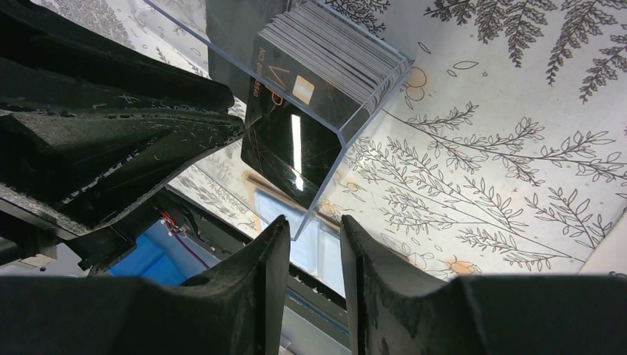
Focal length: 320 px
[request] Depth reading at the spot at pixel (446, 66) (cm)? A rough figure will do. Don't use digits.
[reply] thirteen centimetres
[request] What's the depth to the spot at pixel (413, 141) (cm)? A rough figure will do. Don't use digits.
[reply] seventeen centimetres
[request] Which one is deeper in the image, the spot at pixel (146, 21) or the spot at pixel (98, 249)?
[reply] the spot at pixel (98, 249)
